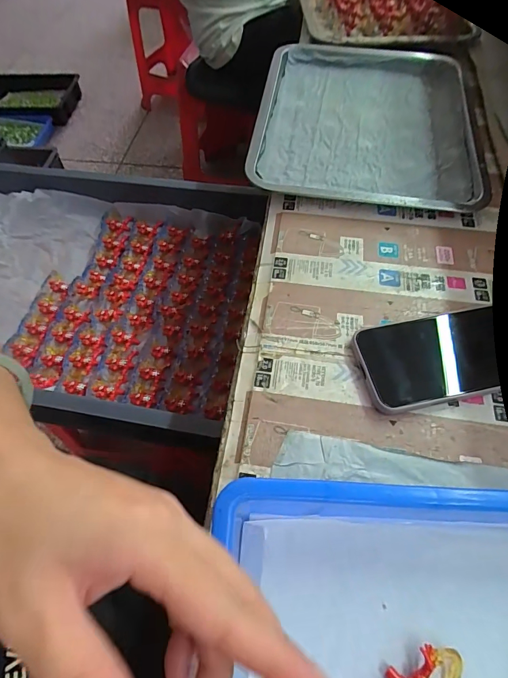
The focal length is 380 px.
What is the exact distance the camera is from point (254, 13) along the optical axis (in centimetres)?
93.5

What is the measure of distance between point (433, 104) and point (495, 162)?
124mm

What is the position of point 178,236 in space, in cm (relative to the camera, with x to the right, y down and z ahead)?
(-13.8, -18.7, 69.5)

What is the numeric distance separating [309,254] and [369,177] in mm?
134

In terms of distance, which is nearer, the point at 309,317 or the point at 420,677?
the point at 420,677

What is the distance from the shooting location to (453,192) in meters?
0.42

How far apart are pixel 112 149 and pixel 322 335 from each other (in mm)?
1881

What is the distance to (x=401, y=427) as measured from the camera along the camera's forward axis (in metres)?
0.29

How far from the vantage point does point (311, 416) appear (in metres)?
0.30

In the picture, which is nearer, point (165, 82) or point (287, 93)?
point (287, 93)

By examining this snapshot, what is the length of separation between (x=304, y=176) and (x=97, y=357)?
0.39m

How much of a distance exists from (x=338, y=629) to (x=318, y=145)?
18.64 inches

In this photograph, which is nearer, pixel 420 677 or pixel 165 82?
pixel 420 677

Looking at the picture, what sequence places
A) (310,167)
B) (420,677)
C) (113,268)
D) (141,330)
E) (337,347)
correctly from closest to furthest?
(420,677) → (337,347) → (310,167) → (141,330) → (113,268)

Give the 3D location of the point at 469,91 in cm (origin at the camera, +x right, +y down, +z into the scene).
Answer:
(28.7, -32.9, 50.8)

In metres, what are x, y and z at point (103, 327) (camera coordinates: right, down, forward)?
(-0.242, -0.018, 0.615)

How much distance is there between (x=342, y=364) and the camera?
12.72 inches

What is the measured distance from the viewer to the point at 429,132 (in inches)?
18.73

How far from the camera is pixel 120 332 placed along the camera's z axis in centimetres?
59.6

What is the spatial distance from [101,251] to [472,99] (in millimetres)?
624

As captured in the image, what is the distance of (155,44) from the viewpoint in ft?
6.57

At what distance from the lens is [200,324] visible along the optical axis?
603 mm

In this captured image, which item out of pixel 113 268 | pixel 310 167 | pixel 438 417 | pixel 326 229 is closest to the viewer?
pixel 438 417
